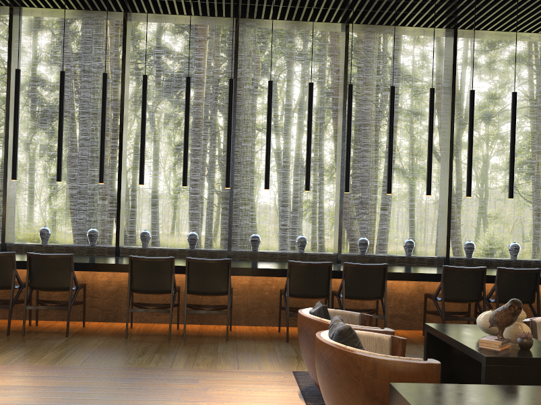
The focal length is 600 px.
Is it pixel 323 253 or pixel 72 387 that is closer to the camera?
pixel 72 387

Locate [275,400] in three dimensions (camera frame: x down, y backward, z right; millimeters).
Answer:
(1364, -4066, 32)

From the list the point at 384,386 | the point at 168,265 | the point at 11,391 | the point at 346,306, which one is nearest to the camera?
the point at 384,386

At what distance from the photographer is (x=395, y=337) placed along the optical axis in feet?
12.0

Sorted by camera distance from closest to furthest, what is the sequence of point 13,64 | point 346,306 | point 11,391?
point 11,391
point 346,306
point 13,64

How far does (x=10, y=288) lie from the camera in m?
5.96

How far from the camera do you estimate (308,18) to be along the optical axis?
802cm

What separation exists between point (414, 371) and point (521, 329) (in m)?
1.05

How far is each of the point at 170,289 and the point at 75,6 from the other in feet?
13.8

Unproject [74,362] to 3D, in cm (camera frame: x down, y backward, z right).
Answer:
(133, -488, -163)

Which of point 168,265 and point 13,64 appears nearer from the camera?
point 168,265

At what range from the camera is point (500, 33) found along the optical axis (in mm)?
8410

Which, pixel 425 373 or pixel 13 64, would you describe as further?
pixel 13 64

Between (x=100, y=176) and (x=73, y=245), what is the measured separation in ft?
5.38

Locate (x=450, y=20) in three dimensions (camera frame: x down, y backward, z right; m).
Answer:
(-2.39, -7.97, 2.36)

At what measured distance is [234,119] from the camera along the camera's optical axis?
8.06 metres

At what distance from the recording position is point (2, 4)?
7.86m

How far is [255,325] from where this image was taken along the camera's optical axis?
6.83 m

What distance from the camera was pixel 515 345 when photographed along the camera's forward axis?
3664 mm

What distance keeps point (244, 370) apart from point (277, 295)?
6.73 ft

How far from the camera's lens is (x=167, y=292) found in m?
6.06

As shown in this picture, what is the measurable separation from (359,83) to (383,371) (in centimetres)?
1933

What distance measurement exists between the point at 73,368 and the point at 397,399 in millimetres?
3034
